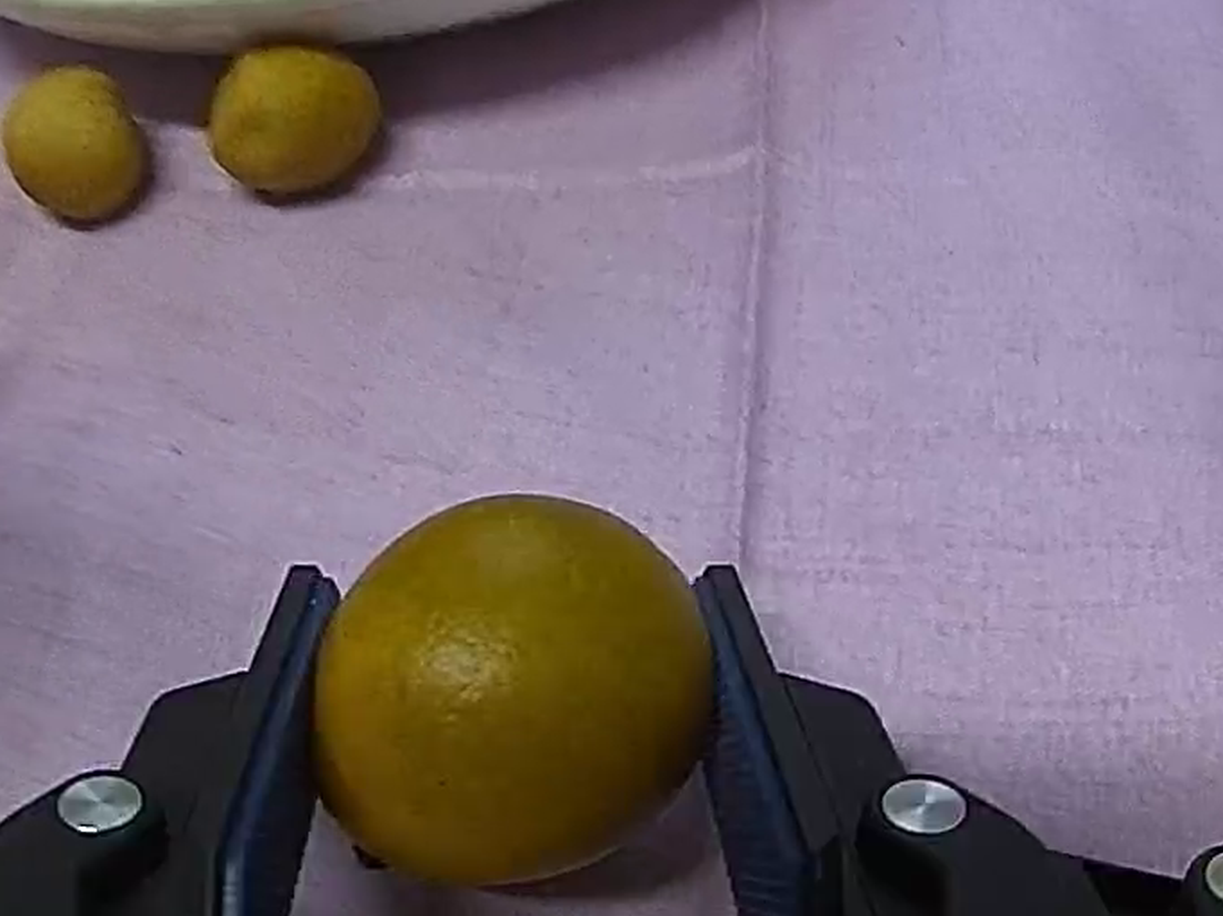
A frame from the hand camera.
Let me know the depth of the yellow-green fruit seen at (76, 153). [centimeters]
I'd estimate 17.8cm.
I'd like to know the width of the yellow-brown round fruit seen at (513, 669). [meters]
About 0.037m across.
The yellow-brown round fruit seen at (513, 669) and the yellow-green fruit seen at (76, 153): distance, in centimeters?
Around 12.8cm.
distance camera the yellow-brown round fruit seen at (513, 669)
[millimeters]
Roughly 92mm from the viewpoint.
